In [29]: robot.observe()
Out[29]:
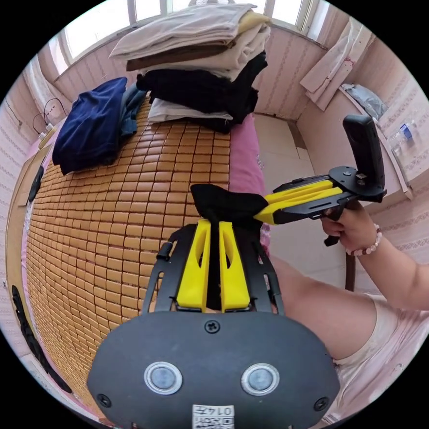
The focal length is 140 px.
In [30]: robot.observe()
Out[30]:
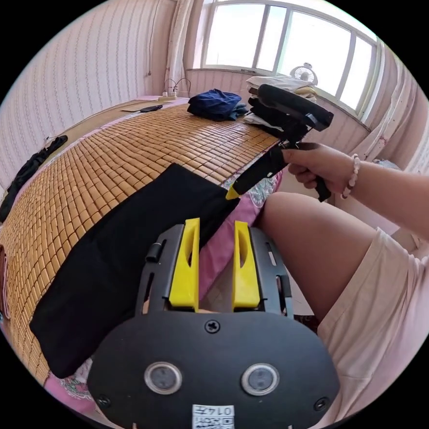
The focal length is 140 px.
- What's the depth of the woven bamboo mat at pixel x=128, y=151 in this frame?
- 44.5 cm
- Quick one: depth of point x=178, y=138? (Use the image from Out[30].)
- 52.1 cm
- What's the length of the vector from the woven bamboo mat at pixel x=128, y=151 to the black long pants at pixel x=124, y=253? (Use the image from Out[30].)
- 42.6 cm
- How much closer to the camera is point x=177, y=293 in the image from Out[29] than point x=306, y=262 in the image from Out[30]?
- 18.1 cm
